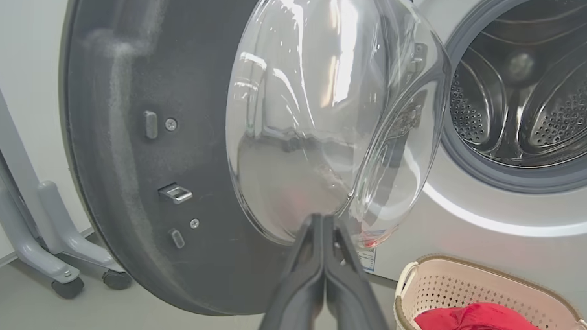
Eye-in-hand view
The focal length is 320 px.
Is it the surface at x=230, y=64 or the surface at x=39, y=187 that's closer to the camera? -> The surface at x=230, y=64, it seems.
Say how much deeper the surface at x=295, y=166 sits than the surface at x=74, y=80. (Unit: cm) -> I'd say 8.8 cm.
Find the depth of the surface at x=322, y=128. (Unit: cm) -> 25.5 cm.
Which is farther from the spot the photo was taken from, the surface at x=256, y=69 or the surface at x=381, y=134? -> The farther one is the surface at x=381, y=134.
